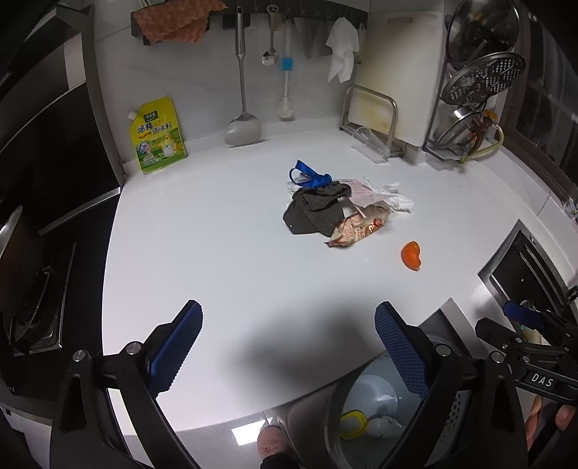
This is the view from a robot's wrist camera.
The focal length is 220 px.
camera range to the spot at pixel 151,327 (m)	0.223
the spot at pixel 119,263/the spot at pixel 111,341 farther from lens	spot at pixel 119,263
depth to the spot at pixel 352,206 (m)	0.368
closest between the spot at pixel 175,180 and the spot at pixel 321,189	spot at pixel 321,189
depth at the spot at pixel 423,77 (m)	0.333
